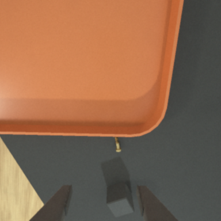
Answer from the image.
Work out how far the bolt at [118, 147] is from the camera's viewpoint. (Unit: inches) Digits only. 8.1
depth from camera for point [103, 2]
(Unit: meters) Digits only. 0.151
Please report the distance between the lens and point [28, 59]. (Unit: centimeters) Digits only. 16.9
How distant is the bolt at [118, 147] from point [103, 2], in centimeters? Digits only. 16.4
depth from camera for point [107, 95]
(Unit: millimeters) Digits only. 183
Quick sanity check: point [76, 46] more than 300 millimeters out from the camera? no
